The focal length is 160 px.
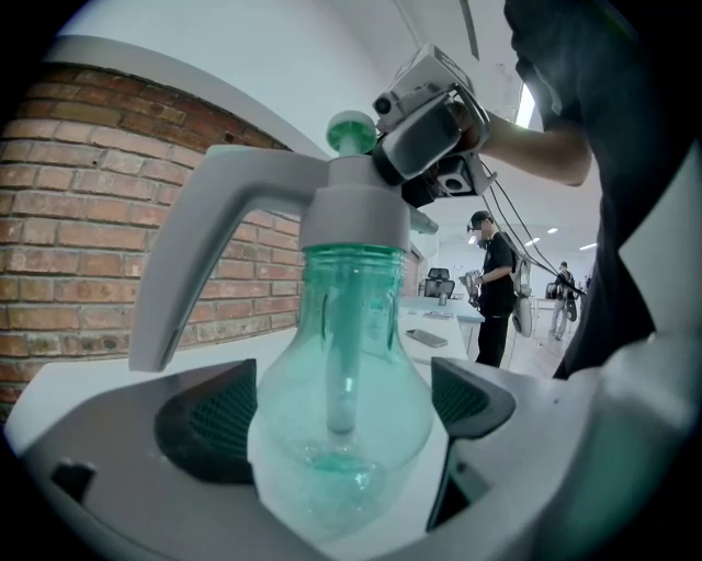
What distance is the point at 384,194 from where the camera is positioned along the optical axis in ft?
0.315

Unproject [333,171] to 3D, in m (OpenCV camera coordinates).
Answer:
(-0.010, -0.072, 0.096)

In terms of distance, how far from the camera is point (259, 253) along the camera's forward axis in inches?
19.82

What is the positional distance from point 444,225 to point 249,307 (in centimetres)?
369.5

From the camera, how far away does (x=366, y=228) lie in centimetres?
7.7

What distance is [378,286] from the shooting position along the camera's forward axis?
0.269ft

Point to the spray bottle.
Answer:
[336, 361]

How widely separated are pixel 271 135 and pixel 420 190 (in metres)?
0.586

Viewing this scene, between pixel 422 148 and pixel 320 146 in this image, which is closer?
pixel 422 148

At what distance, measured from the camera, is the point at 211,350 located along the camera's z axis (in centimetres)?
35.0

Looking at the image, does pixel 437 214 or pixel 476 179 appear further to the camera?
pixel 437 214

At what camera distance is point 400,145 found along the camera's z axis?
8.4 centimetres

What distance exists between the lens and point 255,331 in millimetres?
496

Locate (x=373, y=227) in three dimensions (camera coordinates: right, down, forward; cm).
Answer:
(1.2, -2.6, 7.8)

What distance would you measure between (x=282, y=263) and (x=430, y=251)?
3.134 meters

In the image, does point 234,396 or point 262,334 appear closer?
point 234,396

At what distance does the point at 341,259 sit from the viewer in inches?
3.13

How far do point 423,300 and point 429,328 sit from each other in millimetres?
1185
